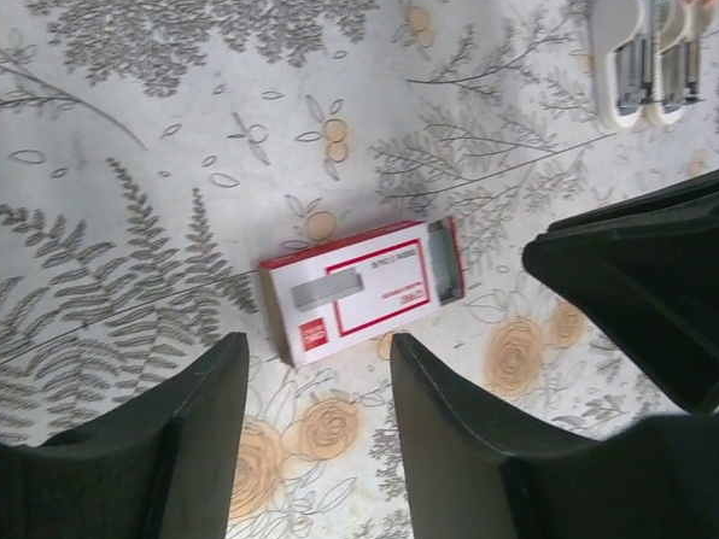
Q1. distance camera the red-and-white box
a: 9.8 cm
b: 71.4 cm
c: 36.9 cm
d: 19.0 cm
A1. d

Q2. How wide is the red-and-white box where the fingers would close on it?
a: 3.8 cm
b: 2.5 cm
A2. a

